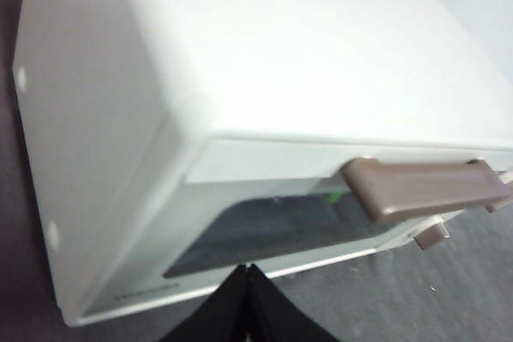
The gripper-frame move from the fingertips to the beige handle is 85 mm to the right, 13 mm up and 57 mm forward.
